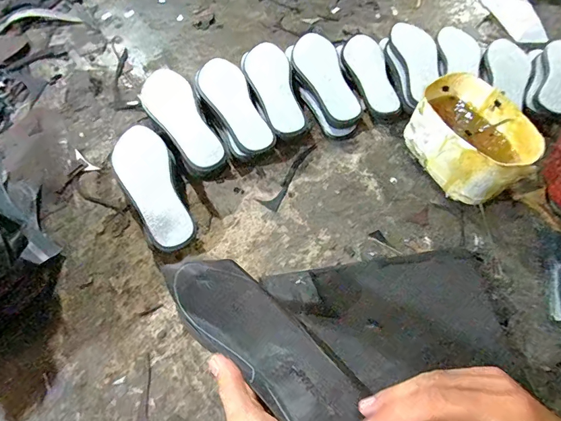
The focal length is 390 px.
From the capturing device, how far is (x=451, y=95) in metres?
0.676

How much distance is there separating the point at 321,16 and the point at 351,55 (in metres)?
0.184

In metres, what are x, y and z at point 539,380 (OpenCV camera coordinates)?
(0.362, 0.238, 0.538)

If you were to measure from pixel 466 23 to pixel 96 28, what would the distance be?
0.867 m

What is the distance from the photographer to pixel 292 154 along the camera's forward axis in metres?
0.730

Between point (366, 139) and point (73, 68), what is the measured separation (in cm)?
61.3

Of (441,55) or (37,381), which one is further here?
(441,55)

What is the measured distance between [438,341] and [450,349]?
0.79 inches

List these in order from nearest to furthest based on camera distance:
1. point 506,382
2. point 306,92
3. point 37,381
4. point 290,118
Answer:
point 506,382
point 37,381
point 290,118
point 306,92

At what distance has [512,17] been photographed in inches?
37.26

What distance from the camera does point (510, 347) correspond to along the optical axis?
55.6 centimetres

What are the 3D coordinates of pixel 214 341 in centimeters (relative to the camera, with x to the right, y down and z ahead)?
(-5.4, 10.9, 32.1)

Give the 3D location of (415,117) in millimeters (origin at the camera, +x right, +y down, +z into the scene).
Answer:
(234, -162, 668)

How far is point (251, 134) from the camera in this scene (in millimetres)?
680

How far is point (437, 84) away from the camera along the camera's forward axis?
675 millimetres

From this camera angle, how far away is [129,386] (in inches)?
20.84

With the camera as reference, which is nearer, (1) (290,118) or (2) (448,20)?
(1) (290,118)

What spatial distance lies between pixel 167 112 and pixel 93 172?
16.7 centimetres

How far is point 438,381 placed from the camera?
0.828ft

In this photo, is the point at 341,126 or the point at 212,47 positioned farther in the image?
the point at 212,47

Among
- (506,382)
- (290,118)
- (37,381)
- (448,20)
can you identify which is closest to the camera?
(506,382)

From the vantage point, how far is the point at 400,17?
94.1 cm

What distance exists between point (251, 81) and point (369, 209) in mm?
330
